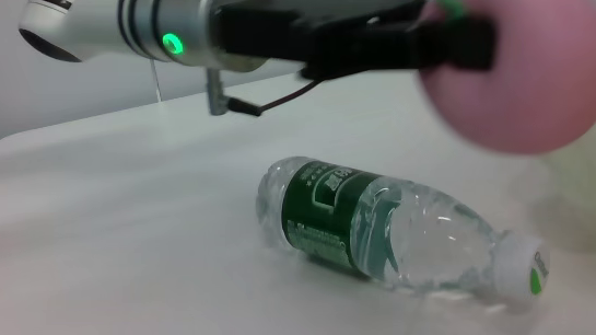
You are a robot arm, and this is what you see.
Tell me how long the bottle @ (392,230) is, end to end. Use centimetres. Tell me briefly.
Around 17.7 cm, longest side.
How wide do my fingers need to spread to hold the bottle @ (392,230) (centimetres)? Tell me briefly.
Approximately 5.9 cm.
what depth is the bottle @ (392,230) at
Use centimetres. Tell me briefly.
Roughly 36.6 cm from the viewpoint.
